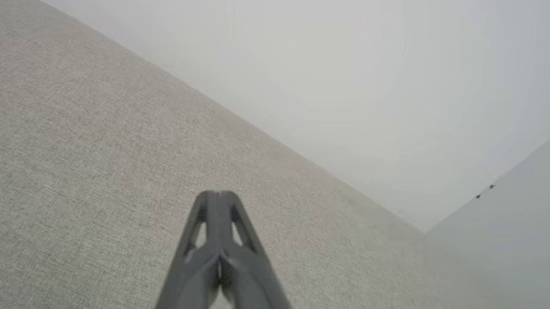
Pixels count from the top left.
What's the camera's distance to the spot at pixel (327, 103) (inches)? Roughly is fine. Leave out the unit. 29
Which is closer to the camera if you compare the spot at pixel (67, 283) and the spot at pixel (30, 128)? spot at pixel (67, 283)
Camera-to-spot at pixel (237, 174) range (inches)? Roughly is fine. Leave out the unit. 15
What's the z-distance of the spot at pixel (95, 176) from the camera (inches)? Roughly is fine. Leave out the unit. 10
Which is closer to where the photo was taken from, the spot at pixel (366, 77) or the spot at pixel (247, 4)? spot at pixel (247, 4)
